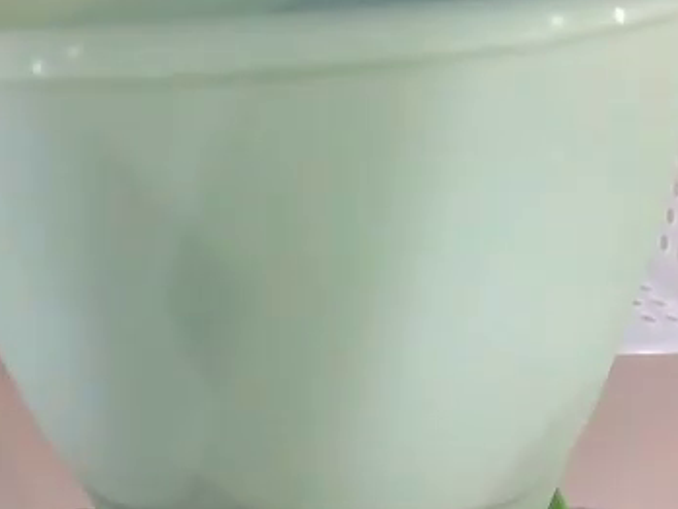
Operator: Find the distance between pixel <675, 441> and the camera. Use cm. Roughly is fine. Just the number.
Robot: 35
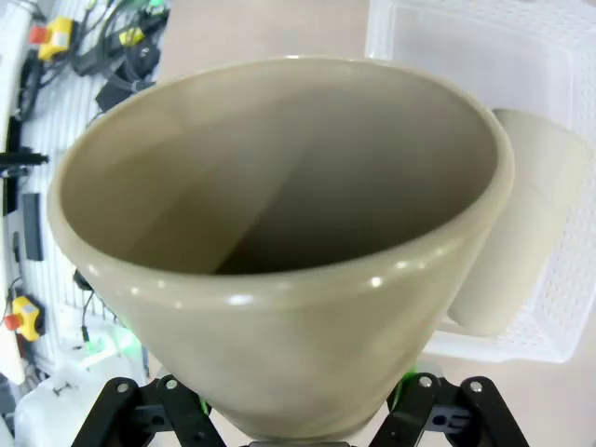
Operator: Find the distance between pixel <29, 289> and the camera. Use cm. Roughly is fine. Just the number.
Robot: 62
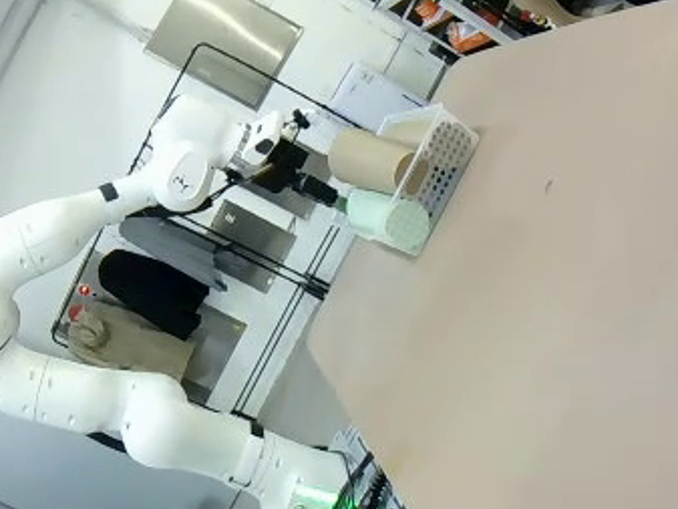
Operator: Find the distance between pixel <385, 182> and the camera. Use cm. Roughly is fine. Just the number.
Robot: 99
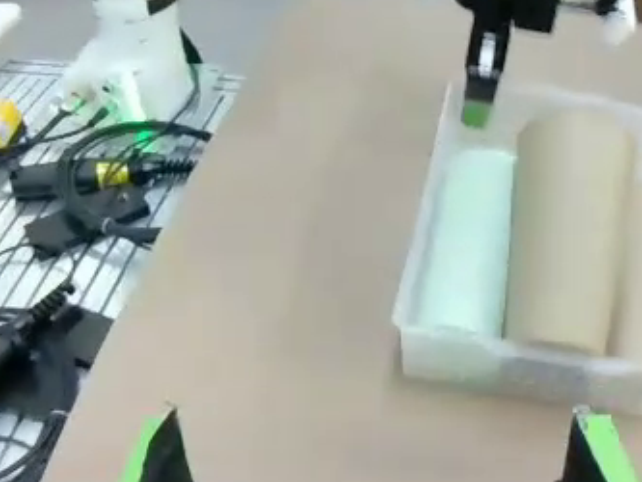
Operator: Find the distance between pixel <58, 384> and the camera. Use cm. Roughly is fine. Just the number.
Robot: 64
